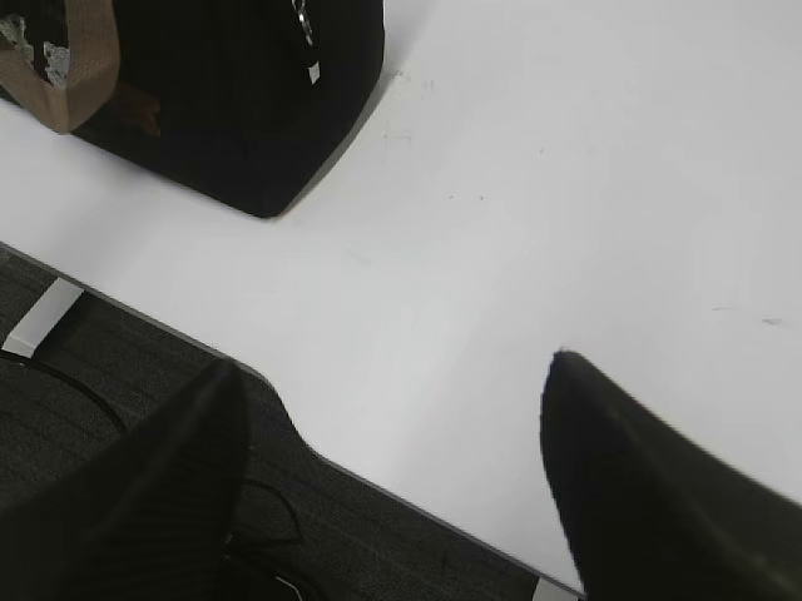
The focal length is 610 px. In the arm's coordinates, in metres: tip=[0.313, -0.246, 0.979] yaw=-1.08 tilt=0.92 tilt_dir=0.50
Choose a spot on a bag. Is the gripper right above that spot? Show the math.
Bag: pixel (232, 97)
Where the gripper would land: (404, 582)
Gap right in the image ≈ -0.084 m
Gap up in the image ≈ 0.203 m
Image right, in the arm's axes = (cos(yaw), sin(yaw)) = (cos(-1.08), sin(-1.08)) = (0.471, -0.882)
Image up, in the arm's axes = (-sin(yaw), cos(yaw)) = (0.882, 0.471)
Move = gap right × image right + gap up × image up = -0.084 × (0.471, -0.882) + 0.203 × (0.882, 0.471) = (0.139, 0.170) m
Target = tip + move = (0.313, -0.246) + (0.139, 0.170) = (0.452, -0.076) m
Length of the move = √(0.139² + 0.170²) = 0.220 m
Lined up (within 0.02 m)? 0.220 ≥ 0.02, so no
